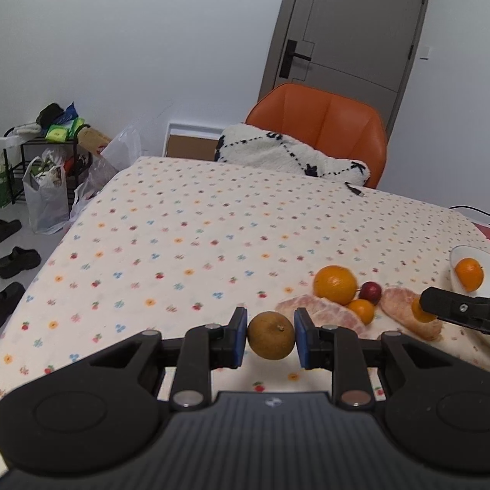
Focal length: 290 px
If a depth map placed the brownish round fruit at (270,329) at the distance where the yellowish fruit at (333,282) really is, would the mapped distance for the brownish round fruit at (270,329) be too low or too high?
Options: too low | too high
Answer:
too high
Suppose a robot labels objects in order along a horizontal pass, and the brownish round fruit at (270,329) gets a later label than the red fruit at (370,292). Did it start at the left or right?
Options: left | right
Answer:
right
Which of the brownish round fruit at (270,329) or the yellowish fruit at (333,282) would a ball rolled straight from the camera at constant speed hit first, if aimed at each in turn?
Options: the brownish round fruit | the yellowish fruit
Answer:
the brownish round fruit
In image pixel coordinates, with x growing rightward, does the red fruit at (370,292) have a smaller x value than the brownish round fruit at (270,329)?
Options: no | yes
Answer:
no
